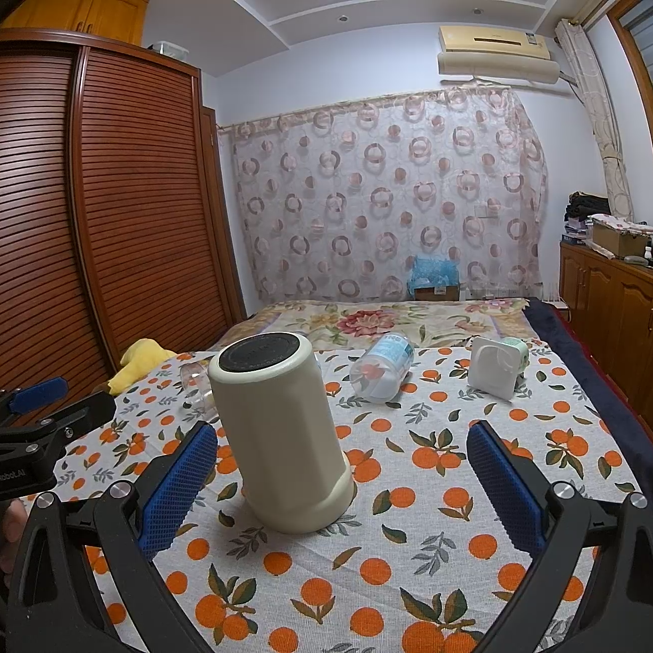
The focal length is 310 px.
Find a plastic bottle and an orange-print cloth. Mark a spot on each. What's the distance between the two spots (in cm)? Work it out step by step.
Plastic bottle: pixel (378, 372), depth ≈ 33.3 cm
Orange-print cloth: pixel (420, 563), depth ≈ 16.3 cm
Difference across the image ≈ 11.4 cm
Depth difference = 33.3 - 16.3 = 17.0 cm
Total distance = √(difference across the image² + depth difference²) = √(11.4² + 17.0²) = 20.5 cm
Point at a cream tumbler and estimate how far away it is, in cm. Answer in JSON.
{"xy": [269, 393], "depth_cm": 16.4}
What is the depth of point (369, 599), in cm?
14.2
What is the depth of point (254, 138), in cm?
196.7
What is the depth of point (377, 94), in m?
1.679
